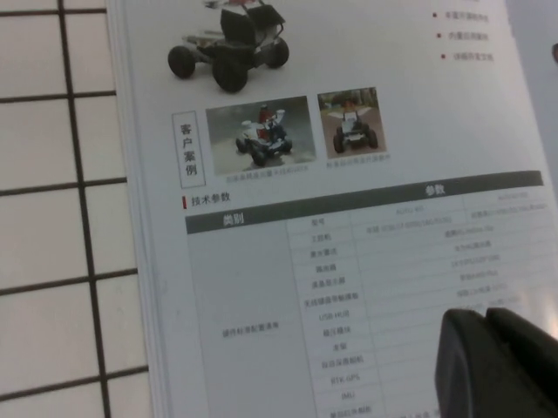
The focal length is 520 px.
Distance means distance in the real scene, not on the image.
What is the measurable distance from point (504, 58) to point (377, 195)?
0.385ft

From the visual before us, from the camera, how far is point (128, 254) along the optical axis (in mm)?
245

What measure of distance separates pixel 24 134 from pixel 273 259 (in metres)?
0.13

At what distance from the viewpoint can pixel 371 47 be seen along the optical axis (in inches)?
10.85

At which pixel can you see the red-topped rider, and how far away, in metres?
(265, 117), 0.265 metres

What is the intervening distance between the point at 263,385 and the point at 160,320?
55 millimetres

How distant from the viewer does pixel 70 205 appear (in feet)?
0.81

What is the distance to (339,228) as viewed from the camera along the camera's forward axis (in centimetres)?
25.8

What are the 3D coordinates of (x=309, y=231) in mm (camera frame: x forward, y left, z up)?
(255, -16, -7)

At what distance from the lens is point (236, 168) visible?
0.846 ft

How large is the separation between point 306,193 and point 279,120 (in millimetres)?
40

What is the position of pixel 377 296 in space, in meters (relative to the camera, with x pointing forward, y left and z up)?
(0.257, -0.050, -0.040)

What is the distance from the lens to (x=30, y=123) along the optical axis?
24.9 cm

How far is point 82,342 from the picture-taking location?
235 millimetres

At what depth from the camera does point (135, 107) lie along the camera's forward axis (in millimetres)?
259
